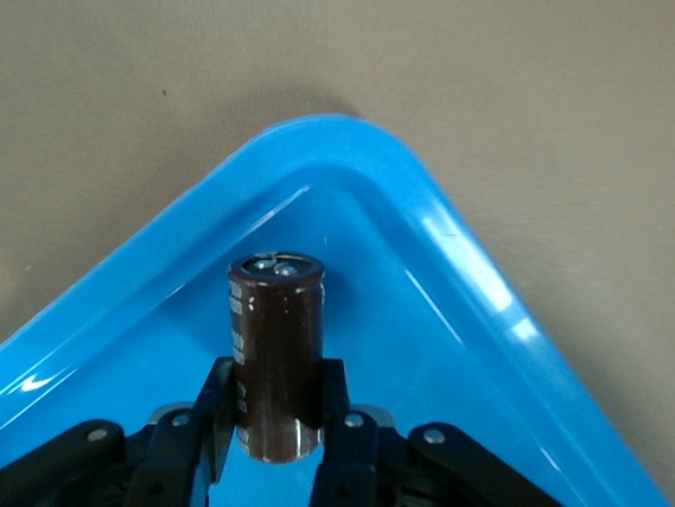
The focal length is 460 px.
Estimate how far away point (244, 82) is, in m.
0.16
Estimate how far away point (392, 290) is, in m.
0.17
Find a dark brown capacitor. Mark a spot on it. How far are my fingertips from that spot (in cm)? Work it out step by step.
Where the fingertips would meet: at (278, 401), depth: about 16.4 cm
Dark brown capacitor: at (275, 287), depth: about 13.5 cm
Forward = object depth - fingertip depth = 13.5 - 16.4 = -2.9 cm
Right of the fingertips: about 0.1 cm
Down from the fingertips: about -4.4 cm
Distance = sqrt(forward^2 + right^2 + down^2) = sqrt((-2.9)^2 + 0.1^2 + (-4.4)^2) = 5.3 cm
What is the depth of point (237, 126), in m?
0.17
